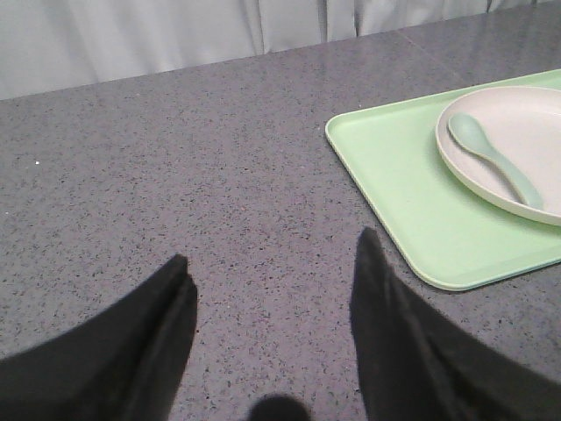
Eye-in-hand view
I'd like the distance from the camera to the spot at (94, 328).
Depth: 7.7 cm.
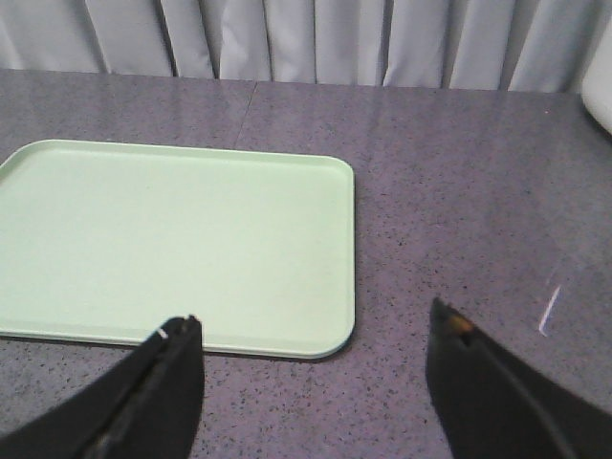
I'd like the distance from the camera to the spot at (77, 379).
Depth: 32.7 cm.
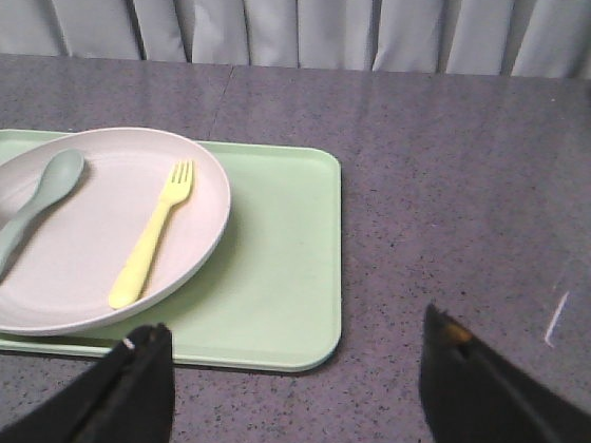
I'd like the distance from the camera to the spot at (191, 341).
Depth: 35.5 cm.
